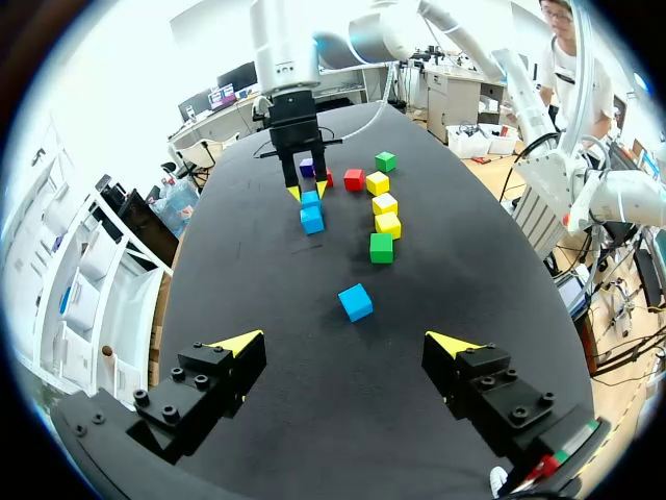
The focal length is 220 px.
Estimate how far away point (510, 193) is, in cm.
135.2
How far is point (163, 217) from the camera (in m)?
1.522
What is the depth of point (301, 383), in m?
0.226
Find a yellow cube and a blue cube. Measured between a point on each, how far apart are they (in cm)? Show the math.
Yellow cube: at (387, 223), depth: about 30.6 cm
Blue cube: at (355, 299), depth: about 25.0 cm
Offset in the image plane: about 10.8 cm
Depth offset = 30.6 - 25.0 = 5.6 cm
Total distance = sqrt(offset in the image plane^2 + depth offset^2) = sqrt(10.8^2 + 5.6^2) = 12.2 cm
